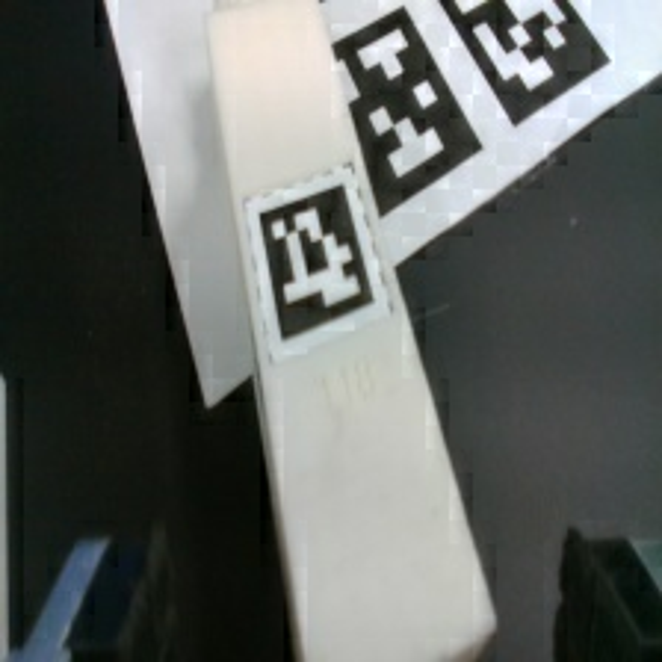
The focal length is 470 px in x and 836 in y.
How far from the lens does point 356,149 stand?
0.110m

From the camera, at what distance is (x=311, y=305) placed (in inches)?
3.71

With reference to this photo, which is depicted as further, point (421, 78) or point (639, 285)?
point (421, 78)

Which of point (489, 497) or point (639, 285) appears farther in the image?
point (639, 285)

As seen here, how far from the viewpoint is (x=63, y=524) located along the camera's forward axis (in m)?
0.107

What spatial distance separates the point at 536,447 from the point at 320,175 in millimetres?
67

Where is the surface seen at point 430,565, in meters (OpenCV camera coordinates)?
(0.016, 0.022, 0.077)

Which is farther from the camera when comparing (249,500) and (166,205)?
(166,205)

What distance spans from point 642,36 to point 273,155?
156mm

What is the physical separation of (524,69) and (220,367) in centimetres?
12.3

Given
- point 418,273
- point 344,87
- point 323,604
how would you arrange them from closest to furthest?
point 323,604
point 418,273
point 344,87

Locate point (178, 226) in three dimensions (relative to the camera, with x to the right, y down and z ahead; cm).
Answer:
(-4.6, -1.6, 13.7)

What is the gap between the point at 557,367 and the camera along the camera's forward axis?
127 millimetres

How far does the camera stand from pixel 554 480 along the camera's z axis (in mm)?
116

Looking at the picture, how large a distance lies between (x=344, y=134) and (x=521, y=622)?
7.4 centimetres

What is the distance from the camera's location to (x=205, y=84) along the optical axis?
159mm

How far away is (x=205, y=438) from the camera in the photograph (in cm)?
11.5

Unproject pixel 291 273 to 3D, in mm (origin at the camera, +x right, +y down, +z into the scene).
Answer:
(-9, -6, 97)

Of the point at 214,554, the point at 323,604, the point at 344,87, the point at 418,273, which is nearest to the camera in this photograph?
the point at 323,604

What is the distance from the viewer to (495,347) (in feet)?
0.421

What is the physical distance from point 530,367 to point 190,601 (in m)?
0.092

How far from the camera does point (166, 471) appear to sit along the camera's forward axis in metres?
0.112

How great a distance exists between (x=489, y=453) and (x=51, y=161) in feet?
0.447
